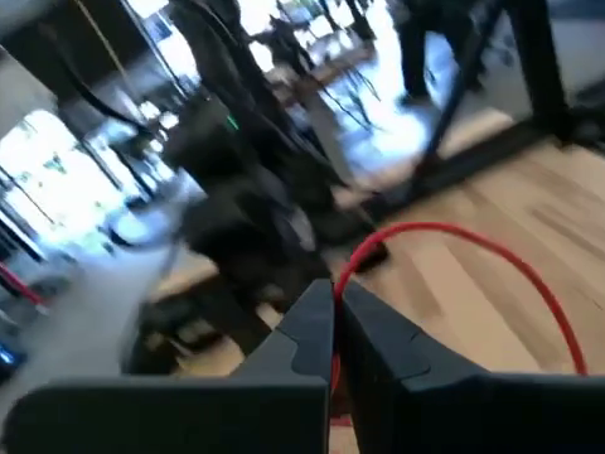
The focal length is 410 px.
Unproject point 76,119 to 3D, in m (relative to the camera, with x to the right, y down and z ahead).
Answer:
(-2.626, -1.250, 4.718)

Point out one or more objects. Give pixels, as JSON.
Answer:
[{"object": "red wire", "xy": [493, 247]}]

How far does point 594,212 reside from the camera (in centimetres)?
46.9

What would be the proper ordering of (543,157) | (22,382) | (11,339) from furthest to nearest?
(11,339) → (22,382) → (543,157)

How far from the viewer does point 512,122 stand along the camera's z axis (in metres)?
0.685

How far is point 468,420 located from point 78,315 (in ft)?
12.715

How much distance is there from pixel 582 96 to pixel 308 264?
0.597 m

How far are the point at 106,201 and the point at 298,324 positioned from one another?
5440mm

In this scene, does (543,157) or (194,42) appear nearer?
(194,42)

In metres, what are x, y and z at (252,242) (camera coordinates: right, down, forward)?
(-0.036, 0.012, 0.297)

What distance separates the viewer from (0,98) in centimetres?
442.0

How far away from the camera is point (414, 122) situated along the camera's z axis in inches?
121.79

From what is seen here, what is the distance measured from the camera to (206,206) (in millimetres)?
281

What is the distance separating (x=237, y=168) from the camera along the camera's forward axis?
0.325m

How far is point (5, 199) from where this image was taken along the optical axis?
4.296 m

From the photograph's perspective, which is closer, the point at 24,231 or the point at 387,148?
the point at 387,148

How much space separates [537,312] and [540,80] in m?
0.348

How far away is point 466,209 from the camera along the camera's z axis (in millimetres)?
586
